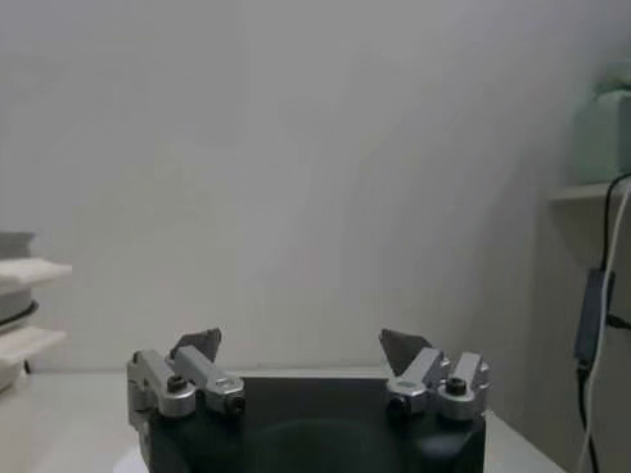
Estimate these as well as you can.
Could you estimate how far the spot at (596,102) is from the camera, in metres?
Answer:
approximately 0.655 metres
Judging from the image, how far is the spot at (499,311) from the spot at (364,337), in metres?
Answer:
approximately 0.229 metres
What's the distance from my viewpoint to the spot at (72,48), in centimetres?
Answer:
approximately 61.5 centimetres
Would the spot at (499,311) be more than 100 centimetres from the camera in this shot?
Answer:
no
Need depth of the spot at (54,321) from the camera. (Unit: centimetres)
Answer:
approximately 61.9 centimetres
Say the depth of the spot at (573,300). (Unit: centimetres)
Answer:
approximately 73.7 centimetres
